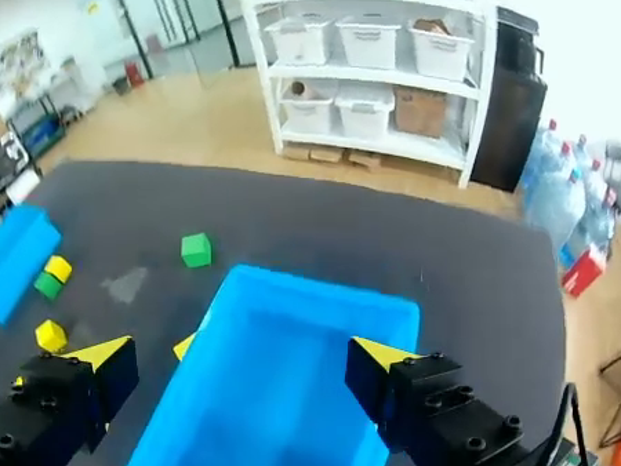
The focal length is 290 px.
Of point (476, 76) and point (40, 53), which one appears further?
point (40, 53)

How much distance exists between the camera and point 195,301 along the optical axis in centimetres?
31.6

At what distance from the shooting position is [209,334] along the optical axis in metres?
0.222

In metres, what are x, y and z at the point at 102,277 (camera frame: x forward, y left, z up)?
(0.343, 0.298, -0.066)

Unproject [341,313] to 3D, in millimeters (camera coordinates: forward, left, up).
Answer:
(256, -29, -72)

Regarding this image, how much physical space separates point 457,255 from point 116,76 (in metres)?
5.216

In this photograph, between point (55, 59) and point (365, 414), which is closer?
point (365, 414)

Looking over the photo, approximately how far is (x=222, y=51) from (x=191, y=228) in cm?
351.6

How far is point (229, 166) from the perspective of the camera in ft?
5.730

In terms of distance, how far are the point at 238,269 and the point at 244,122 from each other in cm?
211.0

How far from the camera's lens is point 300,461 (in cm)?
19.7

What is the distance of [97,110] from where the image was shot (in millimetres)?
3137

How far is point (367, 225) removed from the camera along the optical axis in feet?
1.224

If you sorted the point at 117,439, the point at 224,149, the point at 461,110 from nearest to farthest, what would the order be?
the point at 117,439
the point at 461,110
the point at 224,149

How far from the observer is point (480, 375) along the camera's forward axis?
0.779 ft

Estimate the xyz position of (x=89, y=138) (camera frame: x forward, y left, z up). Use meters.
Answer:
(2.500, 2.461, 1.134)

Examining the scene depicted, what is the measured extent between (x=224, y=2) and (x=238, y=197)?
135.01 inches

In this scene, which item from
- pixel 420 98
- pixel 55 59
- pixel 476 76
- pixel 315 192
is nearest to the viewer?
pixel 315 192

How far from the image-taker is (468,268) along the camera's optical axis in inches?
12.52

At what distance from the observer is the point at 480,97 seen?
1.075 m

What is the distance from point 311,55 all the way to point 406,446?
148.3 centimetres

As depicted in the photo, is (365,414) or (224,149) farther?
(224,149)

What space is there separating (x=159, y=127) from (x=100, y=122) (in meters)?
1.391
